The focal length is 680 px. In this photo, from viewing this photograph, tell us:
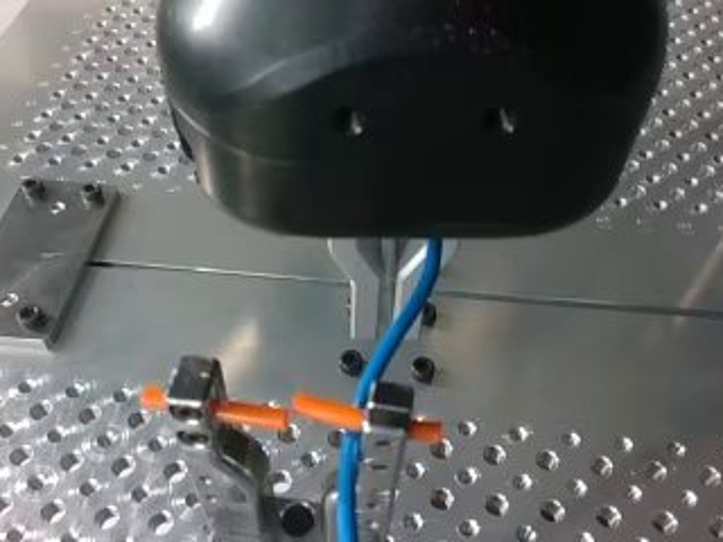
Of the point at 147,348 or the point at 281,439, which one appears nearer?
the point at 281,439

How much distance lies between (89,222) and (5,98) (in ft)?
0.432

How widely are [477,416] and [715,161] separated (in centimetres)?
21.7

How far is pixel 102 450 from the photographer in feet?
0.855

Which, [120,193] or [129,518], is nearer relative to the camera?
[129,518]

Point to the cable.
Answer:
(403,328)

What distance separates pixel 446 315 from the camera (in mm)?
309

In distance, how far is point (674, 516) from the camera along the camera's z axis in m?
0.252

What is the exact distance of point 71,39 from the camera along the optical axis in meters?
0.450

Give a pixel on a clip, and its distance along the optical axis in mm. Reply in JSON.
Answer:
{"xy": [392, 409], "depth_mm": 88}

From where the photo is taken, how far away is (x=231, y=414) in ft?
0.303

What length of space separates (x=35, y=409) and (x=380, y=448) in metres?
0.227

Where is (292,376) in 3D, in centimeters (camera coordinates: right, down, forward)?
(-2.9, 4.4, 28.5)

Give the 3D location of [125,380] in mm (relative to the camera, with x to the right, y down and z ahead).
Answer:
(-98, 46, 282)

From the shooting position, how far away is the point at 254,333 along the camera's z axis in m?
0.299

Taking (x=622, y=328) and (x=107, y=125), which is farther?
(x=107, y=125)

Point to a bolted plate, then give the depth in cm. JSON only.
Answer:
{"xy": [30, 265], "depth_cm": 31.5}

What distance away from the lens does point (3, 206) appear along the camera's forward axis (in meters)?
0.346

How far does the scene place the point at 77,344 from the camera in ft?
0.960

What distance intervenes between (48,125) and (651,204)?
13.09 inches
